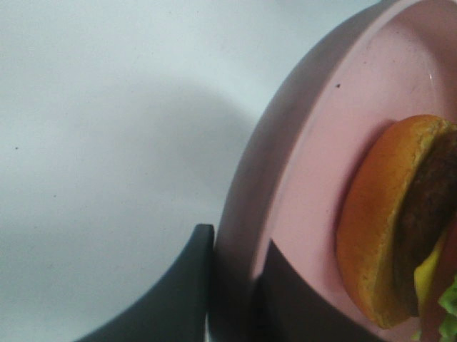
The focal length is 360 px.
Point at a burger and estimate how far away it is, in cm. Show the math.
Location: (378, 228)
Edge pixels: (396, 122), (396, 325)
Size in pixels = 325 - 122 = 203 px
True size ≈ 8.5 cm
Distance from the camera = focal length * true size / size in pixels = 360 * 8.5 / 203 = 15.1 cm
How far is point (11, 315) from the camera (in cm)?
22.5
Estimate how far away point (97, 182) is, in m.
0.243
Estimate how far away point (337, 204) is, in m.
0.155
